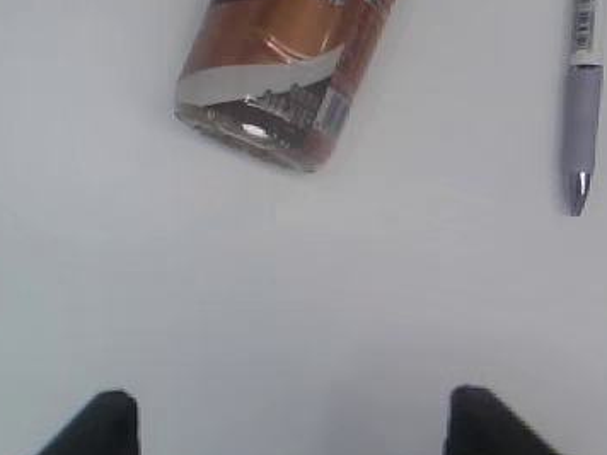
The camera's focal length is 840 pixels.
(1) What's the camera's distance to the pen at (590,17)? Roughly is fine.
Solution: roughly 0.31 m
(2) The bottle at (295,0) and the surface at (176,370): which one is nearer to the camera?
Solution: the bottle at (295,0)
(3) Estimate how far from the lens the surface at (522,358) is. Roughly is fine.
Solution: roughly 0.32 m
